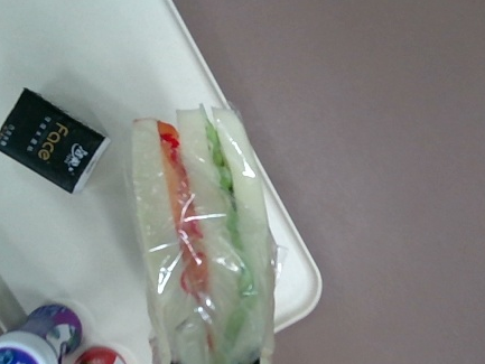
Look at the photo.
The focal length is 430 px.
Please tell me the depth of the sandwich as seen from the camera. 5.4 in
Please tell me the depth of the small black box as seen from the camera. 13.3 in
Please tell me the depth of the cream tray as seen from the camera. 14.1 in
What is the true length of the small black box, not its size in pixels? 2.9 in
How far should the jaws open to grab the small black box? 2.0 in
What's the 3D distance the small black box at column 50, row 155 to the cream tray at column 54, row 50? 3.6 in
